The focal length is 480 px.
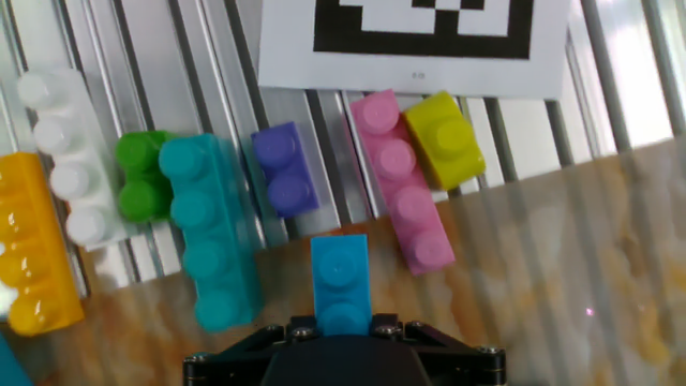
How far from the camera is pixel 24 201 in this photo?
0.339 metres

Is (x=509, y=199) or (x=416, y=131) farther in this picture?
(x=509, y=199)

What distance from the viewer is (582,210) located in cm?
34.0

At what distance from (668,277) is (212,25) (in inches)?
14.46

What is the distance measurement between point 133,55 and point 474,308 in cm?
30.4

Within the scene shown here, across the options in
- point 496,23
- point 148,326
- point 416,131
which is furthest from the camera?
point 148,326

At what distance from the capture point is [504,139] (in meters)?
0.341

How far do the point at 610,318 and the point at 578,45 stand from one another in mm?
192

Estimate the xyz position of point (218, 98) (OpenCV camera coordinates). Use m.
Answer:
(-0.093, -0.073, 0.348)

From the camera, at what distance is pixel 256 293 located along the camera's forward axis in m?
0.339

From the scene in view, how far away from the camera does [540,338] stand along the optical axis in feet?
1.134

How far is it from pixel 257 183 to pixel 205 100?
2.78 inches

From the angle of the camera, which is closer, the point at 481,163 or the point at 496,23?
the point at 481,163

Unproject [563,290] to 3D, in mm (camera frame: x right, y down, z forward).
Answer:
(153, 64, 344)

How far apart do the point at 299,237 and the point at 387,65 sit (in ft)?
0.449

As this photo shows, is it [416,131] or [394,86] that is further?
[394,86]

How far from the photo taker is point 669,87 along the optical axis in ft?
1.096

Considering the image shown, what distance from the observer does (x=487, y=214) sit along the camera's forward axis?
1.127 feet

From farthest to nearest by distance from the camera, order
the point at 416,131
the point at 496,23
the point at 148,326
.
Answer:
the point at 148,326, the point at 496,23, the point at 416,131

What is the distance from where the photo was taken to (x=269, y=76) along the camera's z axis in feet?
1.126

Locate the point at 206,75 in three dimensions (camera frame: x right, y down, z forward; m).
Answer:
(-0.101, -0.089, 0.348)

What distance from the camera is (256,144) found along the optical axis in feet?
1.026

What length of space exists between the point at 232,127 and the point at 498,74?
19.2 centimetres
